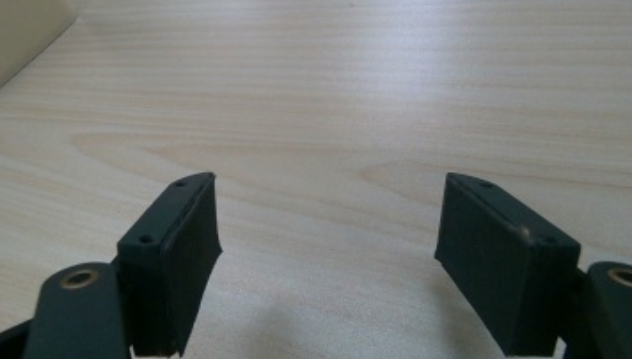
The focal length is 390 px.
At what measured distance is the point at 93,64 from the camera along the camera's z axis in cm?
23.1

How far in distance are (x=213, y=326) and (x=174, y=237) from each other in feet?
0.207

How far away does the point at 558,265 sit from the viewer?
68 millimetres

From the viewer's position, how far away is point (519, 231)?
7.2 centimetres

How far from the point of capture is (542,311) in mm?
71

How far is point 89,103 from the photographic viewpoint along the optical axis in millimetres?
205

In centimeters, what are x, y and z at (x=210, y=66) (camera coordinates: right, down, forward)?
(-5.8, -6.2, 20.7)

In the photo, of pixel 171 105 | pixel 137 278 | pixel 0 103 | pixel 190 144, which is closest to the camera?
pixel 137 278

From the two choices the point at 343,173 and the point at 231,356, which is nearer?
the point at 231,356

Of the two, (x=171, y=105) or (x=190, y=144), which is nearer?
(x=190, y=144)

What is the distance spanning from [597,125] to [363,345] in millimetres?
114

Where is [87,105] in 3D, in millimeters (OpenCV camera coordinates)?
(-126, -41, 205)

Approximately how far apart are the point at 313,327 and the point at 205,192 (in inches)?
2.17

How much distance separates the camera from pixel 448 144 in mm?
148

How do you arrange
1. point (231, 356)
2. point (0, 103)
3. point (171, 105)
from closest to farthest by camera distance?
point (231, 356) → point (171, 105) → point (0, 103)

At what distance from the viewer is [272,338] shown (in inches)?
4.50

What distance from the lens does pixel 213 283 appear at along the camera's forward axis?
128 mm

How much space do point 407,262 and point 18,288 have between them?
5.61 inches

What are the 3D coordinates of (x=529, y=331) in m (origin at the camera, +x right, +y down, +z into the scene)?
(0.039, 0.028, 0.073)

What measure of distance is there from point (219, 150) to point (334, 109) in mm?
54

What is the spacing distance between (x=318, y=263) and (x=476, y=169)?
65 millimetres

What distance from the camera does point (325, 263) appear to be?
0.126 meters
